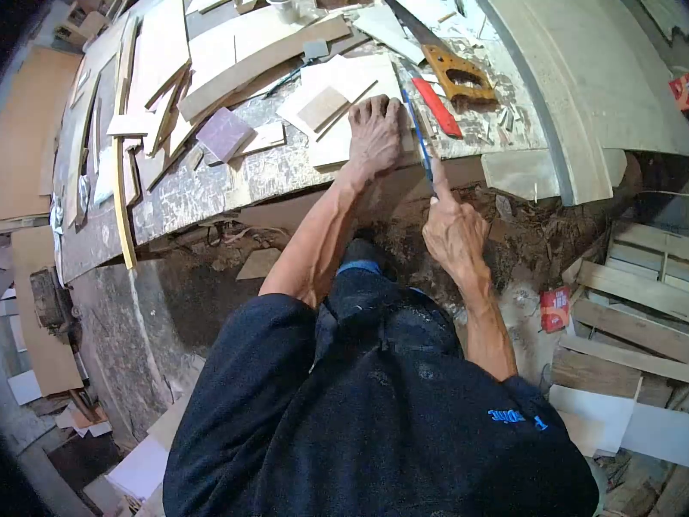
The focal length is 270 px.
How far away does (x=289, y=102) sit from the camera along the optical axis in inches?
16.20

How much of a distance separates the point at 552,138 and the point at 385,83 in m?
0.362

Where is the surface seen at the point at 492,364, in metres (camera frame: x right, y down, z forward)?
(0.194, 0.144, 0.292)

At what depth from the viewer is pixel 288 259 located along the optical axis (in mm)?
299

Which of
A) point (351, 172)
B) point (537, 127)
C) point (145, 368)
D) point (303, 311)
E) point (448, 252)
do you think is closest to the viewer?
point (303, 311)

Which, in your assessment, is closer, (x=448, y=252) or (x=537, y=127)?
(x=448, y=252)

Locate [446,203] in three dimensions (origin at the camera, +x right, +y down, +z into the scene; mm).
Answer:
(128, -69, 311)

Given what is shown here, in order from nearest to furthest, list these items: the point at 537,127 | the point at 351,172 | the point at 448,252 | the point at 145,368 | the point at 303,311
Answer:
1. the point at 303,311
2. the point at 448,252
3. the point at 351,172
4. the point at 537,127
5. the point at 145,368

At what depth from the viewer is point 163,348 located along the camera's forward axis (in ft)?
5.273

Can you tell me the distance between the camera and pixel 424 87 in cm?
39.0

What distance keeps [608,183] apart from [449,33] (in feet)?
1.622

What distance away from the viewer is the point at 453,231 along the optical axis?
0.988 ft

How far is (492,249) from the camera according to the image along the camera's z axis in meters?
1.246

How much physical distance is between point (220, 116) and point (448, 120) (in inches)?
17.00

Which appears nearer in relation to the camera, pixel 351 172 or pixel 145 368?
pixel 351 172

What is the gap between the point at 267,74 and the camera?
0.414 metres

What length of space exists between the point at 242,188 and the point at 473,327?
0.444 meters

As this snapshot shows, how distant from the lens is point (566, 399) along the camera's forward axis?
103.7 centimetres

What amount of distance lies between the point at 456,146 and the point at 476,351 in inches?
13.69

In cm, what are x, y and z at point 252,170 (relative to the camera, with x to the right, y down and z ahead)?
(-17.3, -16.1, 44.9)

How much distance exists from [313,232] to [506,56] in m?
0.595

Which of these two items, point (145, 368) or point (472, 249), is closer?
point (472, 249)

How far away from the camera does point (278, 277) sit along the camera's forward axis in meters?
0.290
